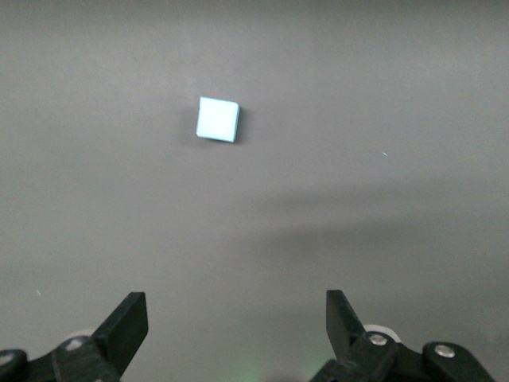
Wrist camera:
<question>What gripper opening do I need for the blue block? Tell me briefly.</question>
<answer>The real width of the blue block is roughly 0.060 metres.</answer>
